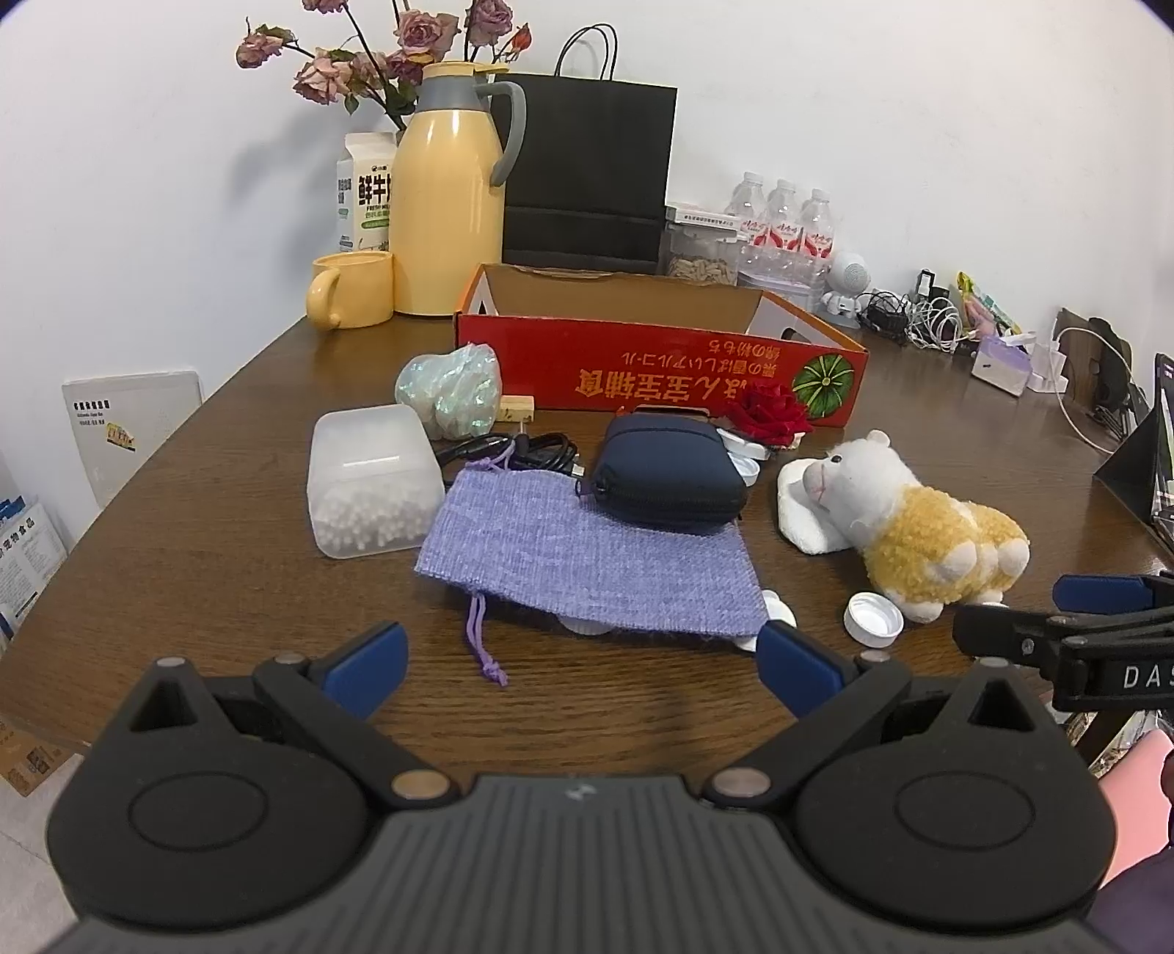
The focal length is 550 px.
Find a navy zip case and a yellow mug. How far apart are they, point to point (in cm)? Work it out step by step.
Navy zip case: at (667, 469), depth ≈ 24.7 cm
Yellow mug: at (352, 289), depth ≈ 53.2 cm
Offset in the image plane ≈ 35.7 cm
Depth offset = 53.2 − 24.7 = 28.5 cm
Straight-line distance = √(offset in the image plane² + depth offset²) = √(35.7² + 28.5²) = 45.7 cm
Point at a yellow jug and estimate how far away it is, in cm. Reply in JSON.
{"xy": [447, 197], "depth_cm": 53.2}
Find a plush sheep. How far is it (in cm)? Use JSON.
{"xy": [910, 521], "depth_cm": 22.6}
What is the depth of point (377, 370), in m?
0.452
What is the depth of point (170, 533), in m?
0.243
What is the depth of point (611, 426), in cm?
31.7
